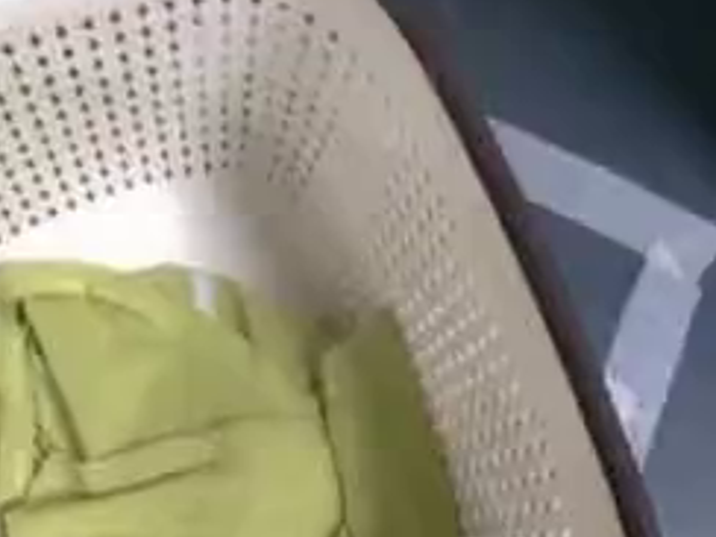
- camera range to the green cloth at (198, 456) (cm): 52.6
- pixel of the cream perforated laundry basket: (186, 121)
